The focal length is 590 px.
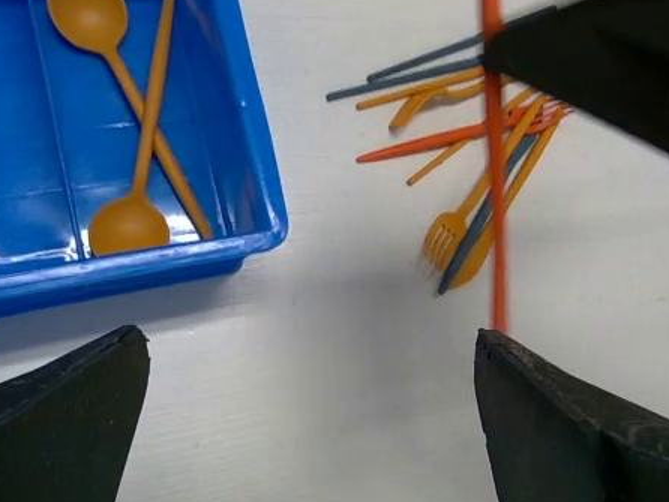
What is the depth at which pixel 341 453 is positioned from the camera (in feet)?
1.130

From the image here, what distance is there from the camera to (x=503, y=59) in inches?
7.63

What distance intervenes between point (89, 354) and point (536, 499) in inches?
3.58

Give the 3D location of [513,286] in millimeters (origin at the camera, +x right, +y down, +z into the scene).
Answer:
(126, 25, 414)

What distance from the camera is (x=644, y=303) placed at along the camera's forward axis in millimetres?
454

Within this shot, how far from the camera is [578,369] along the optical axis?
41.9 cm

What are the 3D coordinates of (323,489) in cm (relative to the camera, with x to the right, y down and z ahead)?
(-0.6, 13.9, 33.6)

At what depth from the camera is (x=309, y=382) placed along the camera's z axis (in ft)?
1.139

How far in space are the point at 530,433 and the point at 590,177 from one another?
1.321 ft

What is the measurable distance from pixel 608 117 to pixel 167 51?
9.90 inches

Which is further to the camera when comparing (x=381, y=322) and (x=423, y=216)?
(x=423, y=216)

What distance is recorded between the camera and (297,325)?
0.352 meters

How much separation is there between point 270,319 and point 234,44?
6.03 inches

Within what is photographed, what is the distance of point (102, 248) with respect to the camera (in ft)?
0.995

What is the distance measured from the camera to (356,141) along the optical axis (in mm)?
393

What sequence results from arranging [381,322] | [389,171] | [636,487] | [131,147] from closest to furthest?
[636,487], [131,147], [381,322], [389,171]

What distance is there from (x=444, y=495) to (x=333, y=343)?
0.390 ft

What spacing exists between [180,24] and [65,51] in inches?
2.66

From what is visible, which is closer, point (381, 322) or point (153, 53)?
point (153, 53)

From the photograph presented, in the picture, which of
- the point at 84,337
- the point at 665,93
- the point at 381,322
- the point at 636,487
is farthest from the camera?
the point at 381,322

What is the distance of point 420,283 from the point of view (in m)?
0.388

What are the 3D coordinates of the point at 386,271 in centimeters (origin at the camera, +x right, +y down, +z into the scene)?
(3.3, 1.4, 38.1)

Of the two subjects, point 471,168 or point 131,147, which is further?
point 471,168
